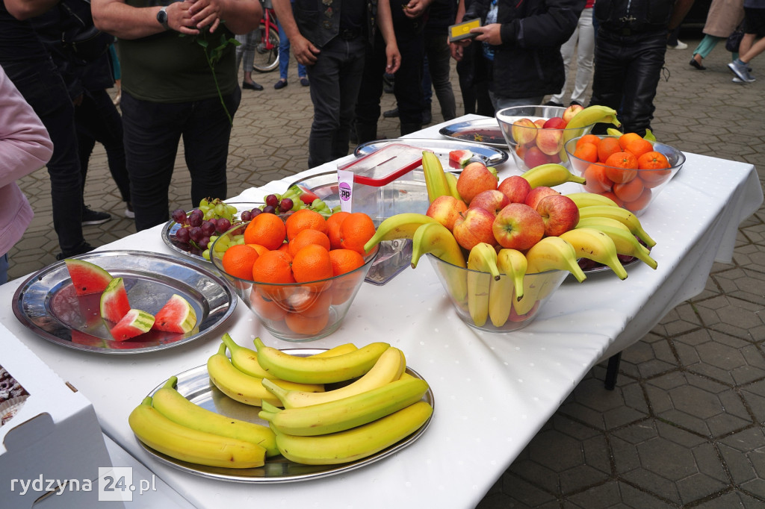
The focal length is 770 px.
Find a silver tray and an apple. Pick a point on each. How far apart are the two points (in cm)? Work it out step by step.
Silver tray: at (249, 413), depth ≈ 102.5 cm
Apple: at (518, 227), depth ≈ 109.4 cm
Offset across the image ≈ 44.5 cm
Depth offset = 109.4 - 102.5 = 6.9 cm
Total distance = √(offset across the image² + depth offset²) = √(44.5² + 6.9²) = 45.0 cm
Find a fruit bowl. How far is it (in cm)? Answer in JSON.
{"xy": [295, 297], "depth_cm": 110.6}
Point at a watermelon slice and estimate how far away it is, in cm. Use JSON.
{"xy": [87, 277], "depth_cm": 127.0}
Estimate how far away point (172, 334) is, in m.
1.19
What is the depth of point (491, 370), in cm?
112.2
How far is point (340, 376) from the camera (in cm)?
102.1
